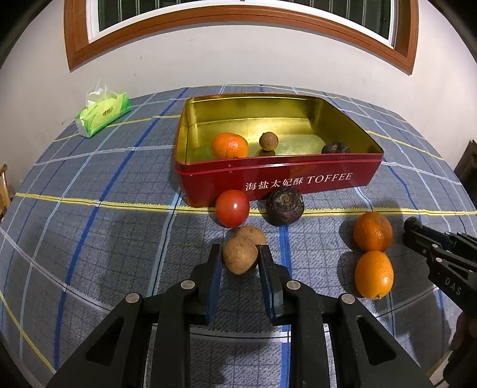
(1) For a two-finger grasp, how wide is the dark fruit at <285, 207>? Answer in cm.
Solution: 3.4cm
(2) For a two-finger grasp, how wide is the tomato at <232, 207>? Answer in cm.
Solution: 2.8cm
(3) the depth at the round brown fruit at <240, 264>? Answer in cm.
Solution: 10.7cm
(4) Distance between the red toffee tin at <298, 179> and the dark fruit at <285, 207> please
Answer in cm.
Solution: 3.5cm
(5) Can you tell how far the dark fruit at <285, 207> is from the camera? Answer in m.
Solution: 0.152m
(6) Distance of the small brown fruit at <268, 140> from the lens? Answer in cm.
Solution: 21.8cm
